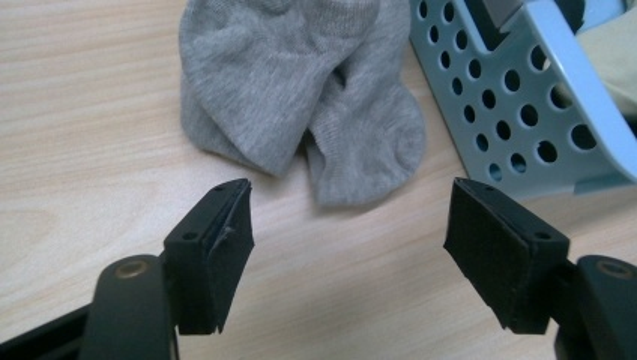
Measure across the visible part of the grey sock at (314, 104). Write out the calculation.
True span ≈ 11.4 cm
Endpoints: (181, 104), (418, 104)
Apparent span = 418 − 181 = 237 px
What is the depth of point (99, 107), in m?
0.152
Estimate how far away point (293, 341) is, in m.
0.142
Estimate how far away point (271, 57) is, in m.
0.129
